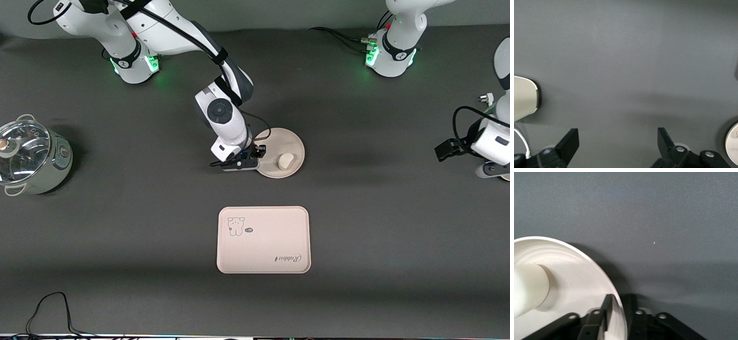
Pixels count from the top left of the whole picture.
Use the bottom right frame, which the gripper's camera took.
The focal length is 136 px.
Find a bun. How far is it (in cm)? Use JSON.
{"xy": [528, 289], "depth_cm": 14.2}
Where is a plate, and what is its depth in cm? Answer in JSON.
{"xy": [573, 287], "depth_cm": 16.7}
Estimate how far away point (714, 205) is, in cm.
13.3
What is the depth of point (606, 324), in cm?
14.0
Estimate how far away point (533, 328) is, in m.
0.184
